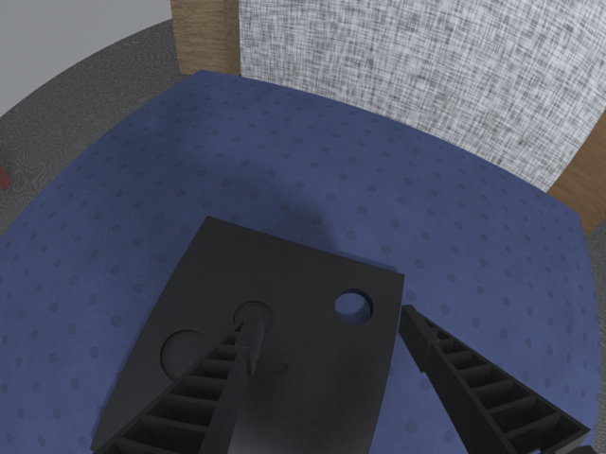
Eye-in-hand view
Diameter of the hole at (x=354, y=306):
29mm
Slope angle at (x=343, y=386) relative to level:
0°
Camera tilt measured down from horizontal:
53°
